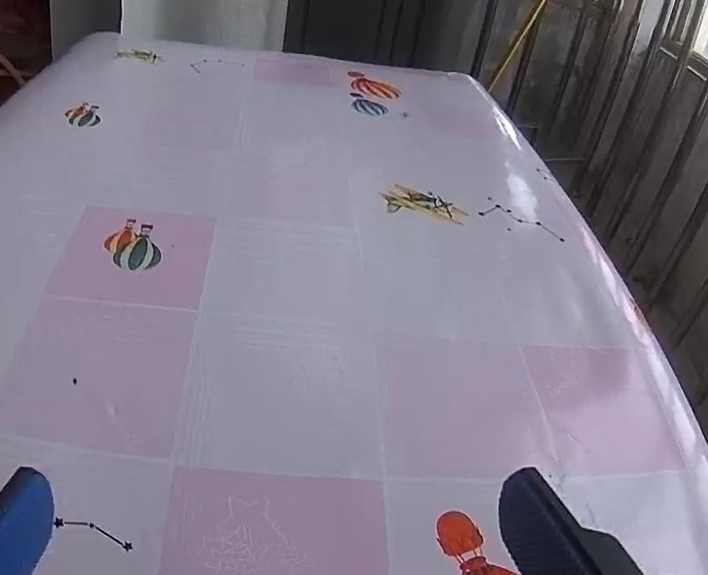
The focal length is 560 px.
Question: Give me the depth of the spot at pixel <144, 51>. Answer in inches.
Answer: 24.7 inches

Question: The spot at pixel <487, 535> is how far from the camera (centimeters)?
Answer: 23.1 centimeters

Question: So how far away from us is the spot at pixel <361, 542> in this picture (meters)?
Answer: 0.218 meters

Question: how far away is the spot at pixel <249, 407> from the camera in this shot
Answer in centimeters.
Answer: 26.1 centimeters

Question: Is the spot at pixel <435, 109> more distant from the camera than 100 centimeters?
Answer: Nope

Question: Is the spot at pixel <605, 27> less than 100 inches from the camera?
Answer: Yep

